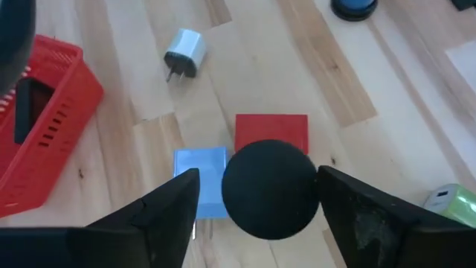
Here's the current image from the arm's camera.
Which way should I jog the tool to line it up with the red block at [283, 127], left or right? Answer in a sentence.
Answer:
Relative to my fingers, the red block at [283, 127] is on my right.
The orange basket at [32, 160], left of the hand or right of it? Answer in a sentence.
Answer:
Horizontally, the orange basket at [32, 160] is offset from the gripper to the left.
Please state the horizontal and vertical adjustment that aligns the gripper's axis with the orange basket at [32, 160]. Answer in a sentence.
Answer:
To line the gripper up with the orange basket at [32, 160] in its own frame, it should move 17.4 cm left and 2.7 cm down.
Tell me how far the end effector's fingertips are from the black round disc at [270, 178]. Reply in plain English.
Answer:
Straight-line range from the fingertips to the black round disc at [270, 178]: 0.4 cm.
